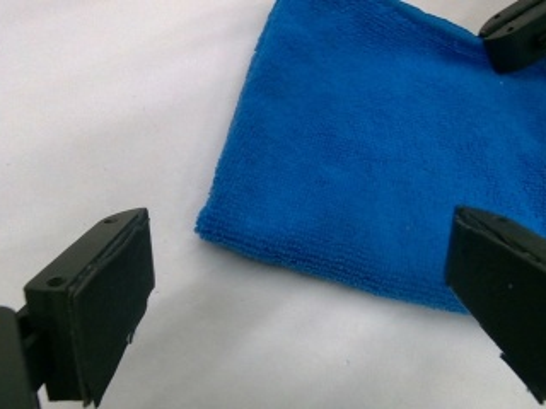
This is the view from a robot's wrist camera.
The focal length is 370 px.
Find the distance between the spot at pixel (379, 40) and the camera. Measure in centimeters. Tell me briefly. Looking through the camera, the spot at pixel (379, 40) is about 19.6 cm away.
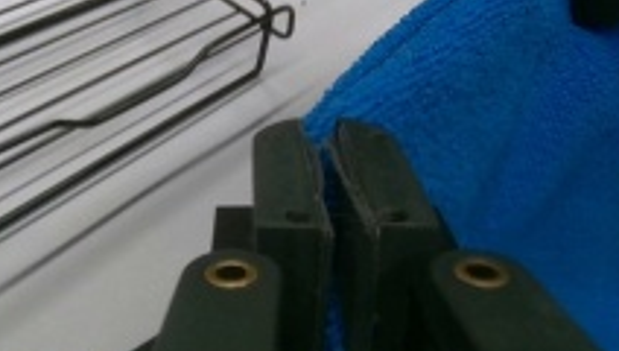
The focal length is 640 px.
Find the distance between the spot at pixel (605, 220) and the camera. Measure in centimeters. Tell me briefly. Looking through the camera, the spot at pixel (605, 220) is about 20.2 cm away.
